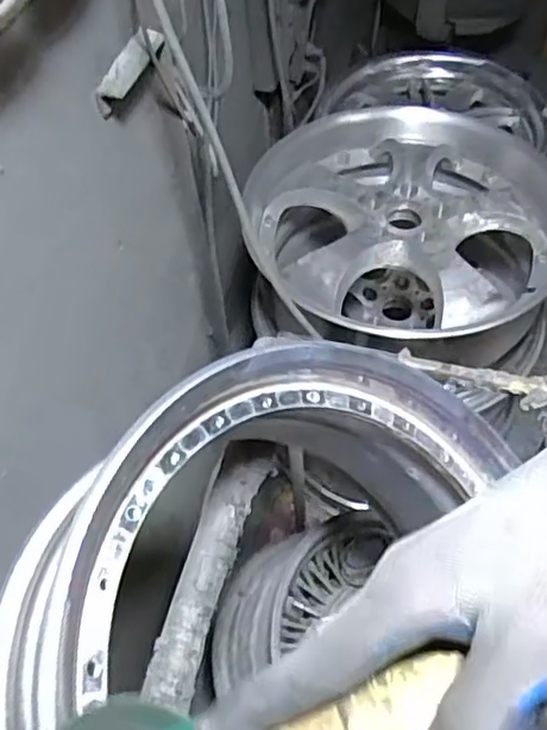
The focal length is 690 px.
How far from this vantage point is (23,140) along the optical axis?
0.62 m

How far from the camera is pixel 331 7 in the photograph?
1726 millimetres

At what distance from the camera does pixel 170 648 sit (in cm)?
59.5

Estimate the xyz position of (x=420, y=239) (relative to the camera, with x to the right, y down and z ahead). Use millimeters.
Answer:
(213, -184, 977)

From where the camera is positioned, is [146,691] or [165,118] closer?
[146,691]

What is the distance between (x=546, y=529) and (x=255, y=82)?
123.5cm

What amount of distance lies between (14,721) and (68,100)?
53.6cm

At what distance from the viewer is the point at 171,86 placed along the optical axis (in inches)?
30.35

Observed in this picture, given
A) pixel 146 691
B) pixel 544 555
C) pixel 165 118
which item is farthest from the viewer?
pixel 165 118

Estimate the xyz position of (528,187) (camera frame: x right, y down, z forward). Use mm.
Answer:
(391, -274, 1025)

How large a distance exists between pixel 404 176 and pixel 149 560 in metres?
0.74

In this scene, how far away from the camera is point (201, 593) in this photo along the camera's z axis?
2.025ft

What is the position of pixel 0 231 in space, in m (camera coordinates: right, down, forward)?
(-0.243, -0.122, 0.617)

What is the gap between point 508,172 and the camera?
1098mm

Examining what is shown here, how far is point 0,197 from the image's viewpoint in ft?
1.97

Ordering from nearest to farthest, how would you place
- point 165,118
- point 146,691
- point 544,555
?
point 544,555
point 146,691
point 165,118

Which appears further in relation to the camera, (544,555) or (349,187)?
(349,187)

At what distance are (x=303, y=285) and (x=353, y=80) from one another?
0.69m

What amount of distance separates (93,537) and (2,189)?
34.7 centimetres

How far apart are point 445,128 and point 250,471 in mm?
708

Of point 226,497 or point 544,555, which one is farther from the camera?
point 226,497

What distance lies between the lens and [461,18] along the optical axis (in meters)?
1.66

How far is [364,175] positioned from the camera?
1.18 m
